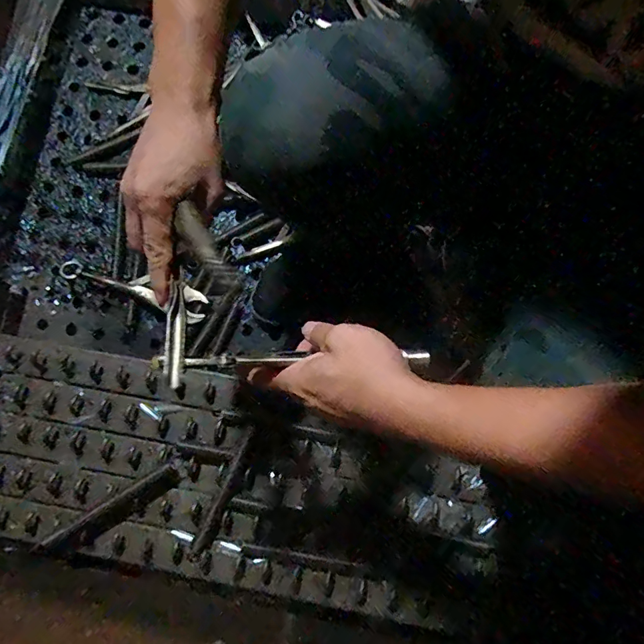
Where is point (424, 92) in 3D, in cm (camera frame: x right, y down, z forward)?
(17.2, -38.7, 76.0)

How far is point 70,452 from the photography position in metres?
0.67

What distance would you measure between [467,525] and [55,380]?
64.3 centimetres

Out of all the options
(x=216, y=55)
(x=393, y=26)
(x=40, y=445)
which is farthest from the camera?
(x=393, y=26)

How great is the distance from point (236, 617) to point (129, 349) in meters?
0.44

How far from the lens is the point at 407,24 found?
76.2 cm

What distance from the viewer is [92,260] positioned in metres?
0.79

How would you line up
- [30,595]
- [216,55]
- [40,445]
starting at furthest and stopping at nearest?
1. [40,445]
2. [30,595]
3. [216,55]

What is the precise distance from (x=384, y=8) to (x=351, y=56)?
10.0 cm

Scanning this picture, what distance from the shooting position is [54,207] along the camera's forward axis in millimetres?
804

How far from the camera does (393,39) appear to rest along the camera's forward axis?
0.77 m

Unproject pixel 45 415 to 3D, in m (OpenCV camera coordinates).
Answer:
(-0.419, 0.142, 0.683)

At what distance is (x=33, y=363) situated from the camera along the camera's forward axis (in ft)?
2.32

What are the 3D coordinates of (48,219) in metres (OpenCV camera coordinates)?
(-0.488, -0.184, 0.804)

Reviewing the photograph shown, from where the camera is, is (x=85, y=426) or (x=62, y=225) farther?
(x=62, y=225)

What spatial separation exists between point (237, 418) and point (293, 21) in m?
0.67

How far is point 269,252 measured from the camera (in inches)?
31.06

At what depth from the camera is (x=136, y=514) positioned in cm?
64.8

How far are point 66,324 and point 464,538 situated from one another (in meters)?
0.73

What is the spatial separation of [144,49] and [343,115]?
0.41 meters

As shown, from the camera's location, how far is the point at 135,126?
833 millimetres

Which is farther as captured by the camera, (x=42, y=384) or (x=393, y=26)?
(x=393, y=26)

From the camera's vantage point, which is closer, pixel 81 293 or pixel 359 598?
pixel 359 598
